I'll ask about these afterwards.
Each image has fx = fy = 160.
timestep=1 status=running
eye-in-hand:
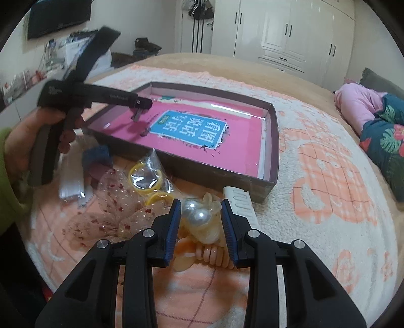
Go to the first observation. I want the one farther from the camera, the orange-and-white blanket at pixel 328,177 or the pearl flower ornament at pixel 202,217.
orange-and-white blanket

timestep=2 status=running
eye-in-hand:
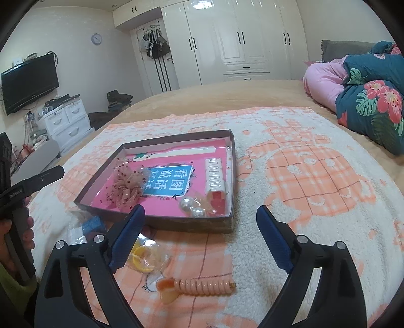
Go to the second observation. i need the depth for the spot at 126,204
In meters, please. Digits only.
0.225

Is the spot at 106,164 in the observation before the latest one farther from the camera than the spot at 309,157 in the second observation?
no

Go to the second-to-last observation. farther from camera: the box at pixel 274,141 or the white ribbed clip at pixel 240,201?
box

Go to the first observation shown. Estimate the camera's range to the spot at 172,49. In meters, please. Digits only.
2.588

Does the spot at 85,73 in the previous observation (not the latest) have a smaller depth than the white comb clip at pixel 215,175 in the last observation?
yes

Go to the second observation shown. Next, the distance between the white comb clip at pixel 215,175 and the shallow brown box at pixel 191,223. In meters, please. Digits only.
0.079

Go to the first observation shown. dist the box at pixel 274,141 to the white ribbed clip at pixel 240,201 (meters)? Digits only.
0.117

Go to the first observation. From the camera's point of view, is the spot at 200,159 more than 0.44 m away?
no

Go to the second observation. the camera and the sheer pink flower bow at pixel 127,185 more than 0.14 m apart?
yes

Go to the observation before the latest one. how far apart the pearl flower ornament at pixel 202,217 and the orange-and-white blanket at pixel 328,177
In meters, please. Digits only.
0.244

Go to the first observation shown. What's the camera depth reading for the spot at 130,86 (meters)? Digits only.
0.417

